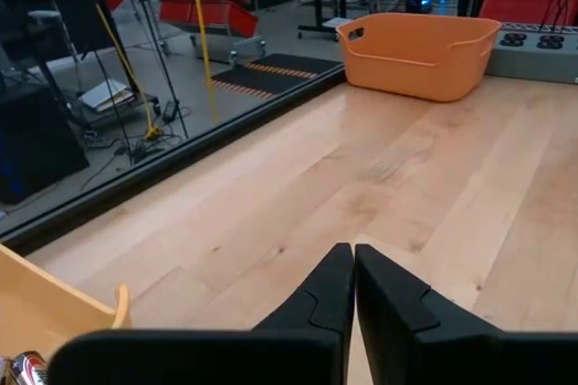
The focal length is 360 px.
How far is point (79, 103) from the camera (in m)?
2.469
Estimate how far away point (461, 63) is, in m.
0.430
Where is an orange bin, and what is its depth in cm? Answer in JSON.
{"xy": [389, 45], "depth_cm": 58.4}
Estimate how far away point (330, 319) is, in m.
0.062
